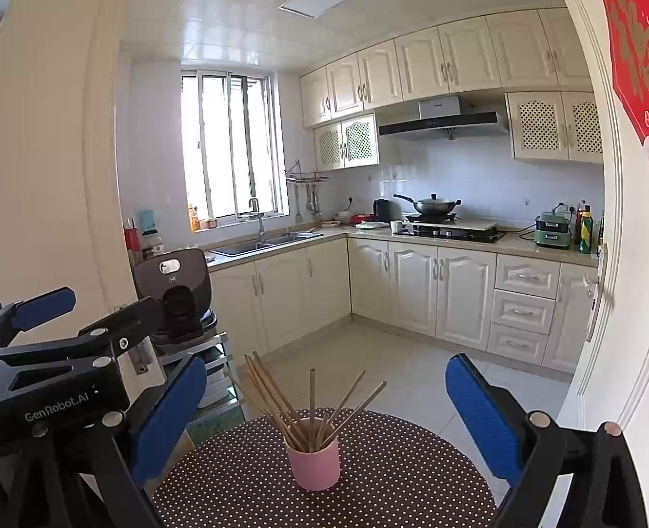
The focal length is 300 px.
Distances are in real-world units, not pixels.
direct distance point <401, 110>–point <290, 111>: 1.1 m.
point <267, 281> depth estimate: 1.9 m.
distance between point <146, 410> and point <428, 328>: 2.1 m.
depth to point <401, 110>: 2.0 m.
